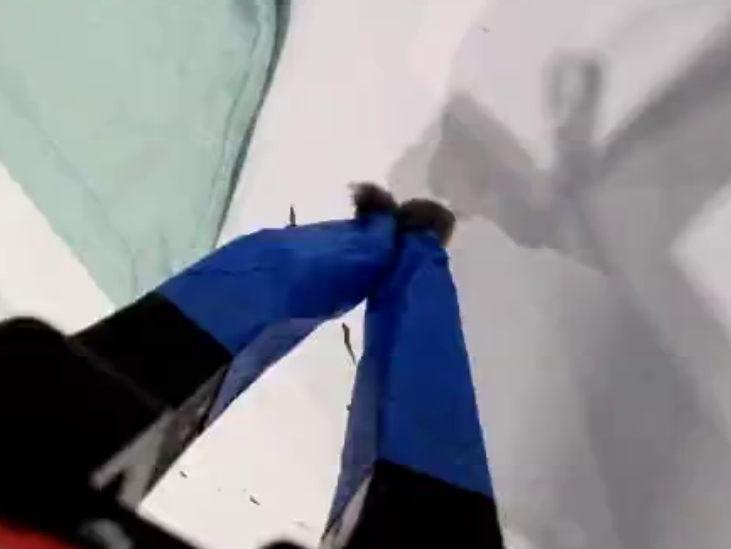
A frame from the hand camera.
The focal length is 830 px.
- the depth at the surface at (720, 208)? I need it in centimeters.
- Approx. 13.6 centimeters
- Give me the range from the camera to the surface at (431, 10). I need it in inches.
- Approx. 6.2 inches
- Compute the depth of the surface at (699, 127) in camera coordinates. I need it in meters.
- Approx. 0.136 meters
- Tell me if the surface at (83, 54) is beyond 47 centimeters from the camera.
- No
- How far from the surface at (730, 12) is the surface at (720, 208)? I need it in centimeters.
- Approx. 3.0 centimeters
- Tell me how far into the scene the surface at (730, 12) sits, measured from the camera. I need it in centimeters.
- Approx. 12.8 centimeters
